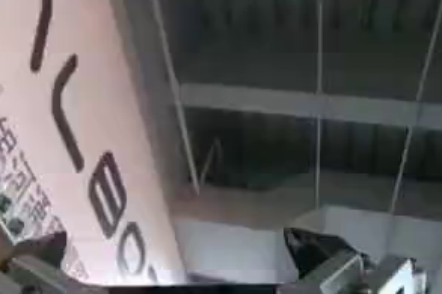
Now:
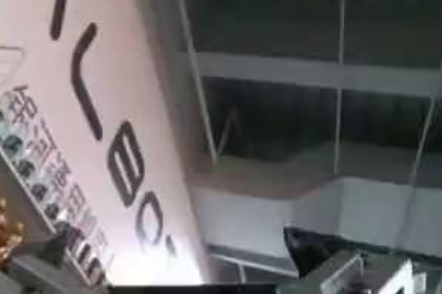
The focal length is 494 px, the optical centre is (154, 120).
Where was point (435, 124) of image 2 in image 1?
[413, 153]
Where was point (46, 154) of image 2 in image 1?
[24, 187]
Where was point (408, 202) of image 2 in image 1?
[388, 231]
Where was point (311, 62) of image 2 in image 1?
[291, 93]
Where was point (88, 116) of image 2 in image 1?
[68, 147]
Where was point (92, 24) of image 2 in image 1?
[74, 56]
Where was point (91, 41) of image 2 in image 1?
[72, 72]
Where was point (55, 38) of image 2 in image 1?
[35, 70]
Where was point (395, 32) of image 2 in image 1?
[372, 64]
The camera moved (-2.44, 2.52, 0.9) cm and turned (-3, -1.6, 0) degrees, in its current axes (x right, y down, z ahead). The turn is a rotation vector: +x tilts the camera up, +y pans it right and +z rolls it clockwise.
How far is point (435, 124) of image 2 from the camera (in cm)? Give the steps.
In image 1: (413, 153)
Lens distortion: small
With the camera's turn undone = (413, 153) rotated by (3, 1.6, 0) degrees = (430, 127)
Parallax in x = 430 - 435 = -5 px, too small to triangulate
Depth ≈ 306.1 cm
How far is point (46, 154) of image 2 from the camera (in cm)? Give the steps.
In image 1: (24, 187)
Lens distortion: small
With the camera's turn undone = (24, 187) rotated by (3, 1.6, 0) degrees = (39, 160)
Parallax in x = 39 - 46 = -7 px, too small to triangulate
Depth ≈ 182.1 cm
